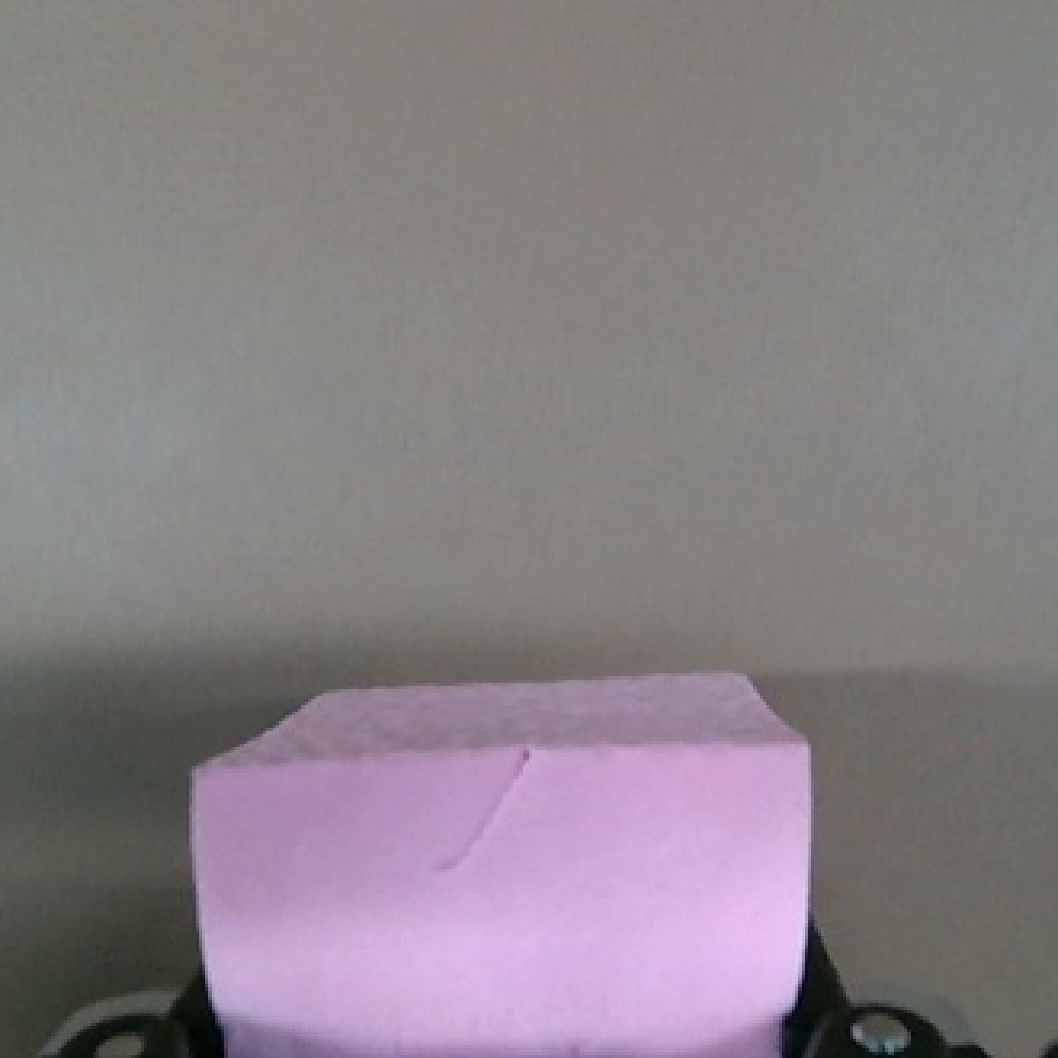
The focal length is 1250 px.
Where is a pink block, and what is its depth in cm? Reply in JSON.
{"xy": [501, 915], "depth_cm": 11.7}
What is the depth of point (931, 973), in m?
0.229
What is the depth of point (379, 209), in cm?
24.6
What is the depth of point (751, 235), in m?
0.238
